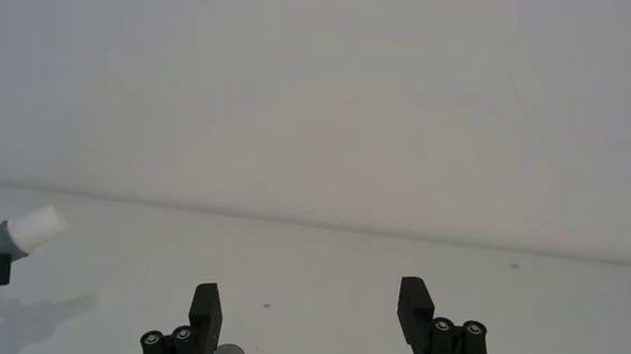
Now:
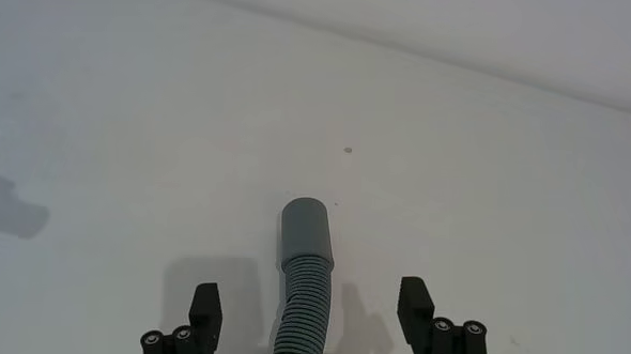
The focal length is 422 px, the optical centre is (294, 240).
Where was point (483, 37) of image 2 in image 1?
[354, 217]
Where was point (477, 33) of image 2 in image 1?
[349, 215]
